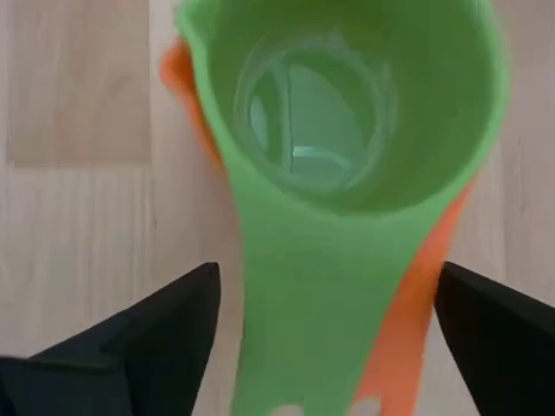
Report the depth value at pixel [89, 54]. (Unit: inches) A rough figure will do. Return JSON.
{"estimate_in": 5}
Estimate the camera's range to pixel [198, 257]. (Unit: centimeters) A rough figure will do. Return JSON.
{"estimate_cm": 14}
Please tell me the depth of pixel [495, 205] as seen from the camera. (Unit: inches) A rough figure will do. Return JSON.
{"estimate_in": 6}
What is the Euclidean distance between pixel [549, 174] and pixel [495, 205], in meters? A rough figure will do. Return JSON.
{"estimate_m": 0.03}
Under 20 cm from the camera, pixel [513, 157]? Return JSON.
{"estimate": true}
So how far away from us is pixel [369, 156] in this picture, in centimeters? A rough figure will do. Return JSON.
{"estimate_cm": 14}
